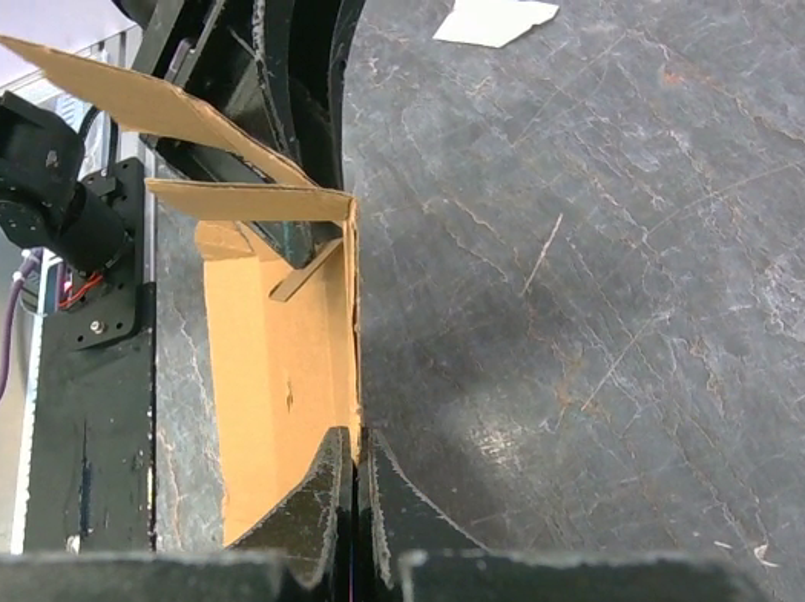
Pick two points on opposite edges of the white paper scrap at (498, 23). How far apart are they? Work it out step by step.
True size ≈ 8.6 cm
Edges: (442, 23), (540, 23)
Size in pixels = 540 - 442 = 98 px
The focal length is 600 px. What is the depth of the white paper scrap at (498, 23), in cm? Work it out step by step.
Distance from the camera = focal length * true size / size in pixels = 600 * 8.6 / 98 = 52.7 cm
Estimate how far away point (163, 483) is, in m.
0.444
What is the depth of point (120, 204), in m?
0.561
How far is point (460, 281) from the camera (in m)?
0.427
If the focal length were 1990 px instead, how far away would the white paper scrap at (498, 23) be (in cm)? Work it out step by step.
Distance from the camera = focal length * true size / size in pixels = 1990 * 8.6 / 98 = 174.6 cm
